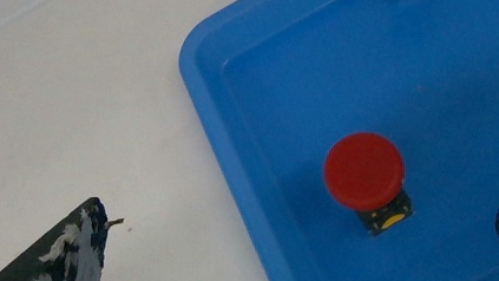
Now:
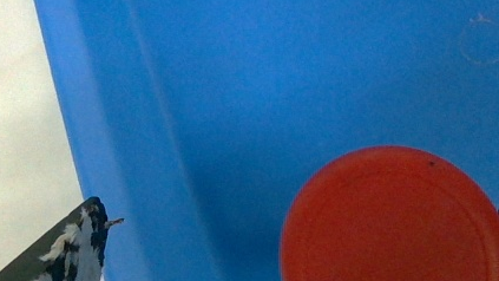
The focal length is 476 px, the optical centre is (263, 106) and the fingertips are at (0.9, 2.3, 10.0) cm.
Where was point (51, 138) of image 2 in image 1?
[202, 174]
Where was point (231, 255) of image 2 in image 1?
[308, 225]
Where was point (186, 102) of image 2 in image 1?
[272, 145]
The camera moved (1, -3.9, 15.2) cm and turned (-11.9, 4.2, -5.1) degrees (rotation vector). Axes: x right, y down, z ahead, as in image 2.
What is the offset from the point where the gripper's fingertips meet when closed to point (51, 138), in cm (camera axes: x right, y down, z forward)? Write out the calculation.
Same point in image 1: (202, 174)
Lens distortion: small
Without the rotation = (202, 174) rotated by (11.9, -4.2, 5.1) degrees = (165, 68)
Parallax in x = 165 − 51 = 114 px
Pixels from centre = 165 − 263 = -98 px
Depth = (focal length × move right − pixels from centre × move ahead) ÷ parallax = (476 × 1 − (-98) × 15.2) ÷ 114 = (476 − (-1489.6)) ÷ 114 = 1965.6 ÷ 114 = 17.2 cm
Right of the camera = (x − centre x) × depth ÷ focal length = (51 − 263) × 17.2 ÷ 476 = -7.7 cm
Down from the camera = (y − centre y) × depth ÷ focal length = (138 − 106) × 17.2 ÷ 476 = 1.2 cm
From the fingertips = (right, down, depth) − fingertips = (-7.7, 1.2, 17.2) − (0.9, 2.3, 10.0) = (-8.6, -1.1, 7.2) cm
If I closed now, would that point be between the fingertips? no
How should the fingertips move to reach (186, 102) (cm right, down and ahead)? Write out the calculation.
Same point in image 1: (272, 145)
Lens distortion: small
Without the rotation = (272, 145) rotated by (11.9, -4.2, 5.1) degrees = (238, 45)
Parallax in y = 45 − 102 = -57 px
Pixels from centre = 45 − 106 = -61 px
Depth = (focal length × move down − pixels from centre × move ahead) ÷ parallax = (476 × (-3.9) − (-61) × 15.2) ÷ (-57) = (-1856.4 − (-927.2)) ÷ (-57) = -929.2 ÷ (-57) = 16.3 cm
Right of the camera = (x − centre x) × depth ÷ focal length = (186 − 263) × 16.3 ÷ 476 = -2.6 cm
Down from the camera = (y − centre y) × depth ÷ focal length = (102 − 106) × 16.3 ÷ 476 = -0.1 cm
From the fingertips = (right, down, depth) − fingertips = (-2.6, -0.1, 16.3) − (0.9, 2.3, 10.0) = (-3.5, -2.4, 6.3) cm
If I closed now, would that point be between the fingertips? no
